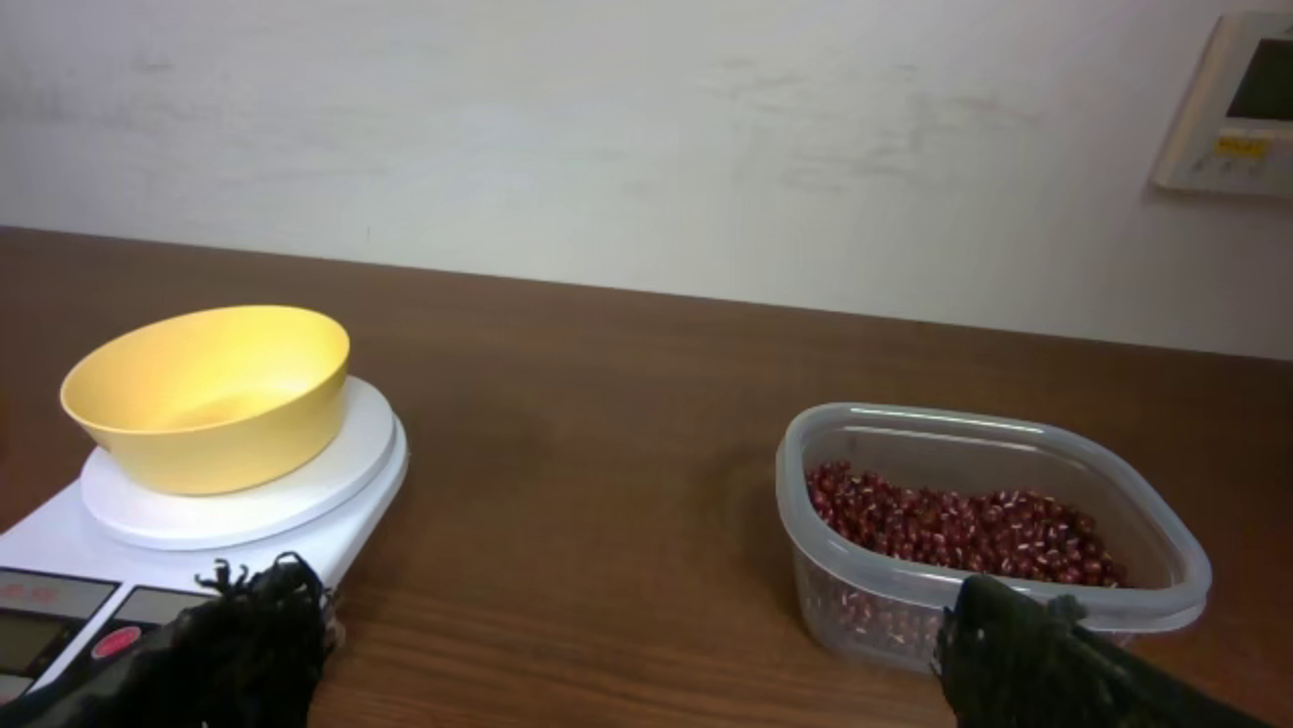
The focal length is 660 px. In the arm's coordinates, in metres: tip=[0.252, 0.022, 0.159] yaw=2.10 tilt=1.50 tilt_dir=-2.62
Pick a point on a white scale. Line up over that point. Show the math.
White scale: at (106, 555)
Spot straight below the gripper: below the picture
Gap right in the picture ≈ -0.231 m
Gap up in the picture ≈ 0.144 m
Picture right, in the arm's axes = (cos(yaw), sin(yaw)) = (cos(2.10), sin(2.10)) = (-0.505, 0.863)
Picture up, in the arm's axes = (-sin(yaw), cos(yaw)) = (-0.863, -0.505)
Move = gap right · picture right + gap up · picture up = -0.231 · (-0.505, 0.863) + 0.144 · (-0.863, -0.505) = (-0.008, -0.272) m
Target = tip + move = (0.252, 0.022) + (-0.008, -0.272) = (0.244, -0.250) m
Distance to move = √((-0.008)² + (-0.272)²) = 0.272 m
Lined up to begin with (within 0.02 m)? 0.272 ≥ 0.02, so no
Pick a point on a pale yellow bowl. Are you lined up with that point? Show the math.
Pale yellow bowl: at (205, 395)
Spot straight below the gripper: below the picture
Gap right in the picture ≈ -0.237 m
Gap up in the picture ≈ 0.240 m
Picture right, in the arm's axes = (cos(yaw), sin(yaw)) = (cos(2.10), sin(2.10)) = (-0.505, 0.863)
Picture up, in the arm's axes = (-sin(yaw), cos(yaw)) = (-0.863, -0.505)
Move = gap right · picture right + gap up · picture up = -0.237 · (-0.505, 0.863) + 0.240 · (-0.863, -0.505) = (-0.087, -0.326) m
Target = tip + move = (0.252, 0.022) + (-0.087, -0.326) = (0.165, -0.304) m
Distance to move = √((-0.087)² + (-0.326)²) = 0.337 m
Lined up (within 0.02 m)? 0.337 ≥ 0.02, so no
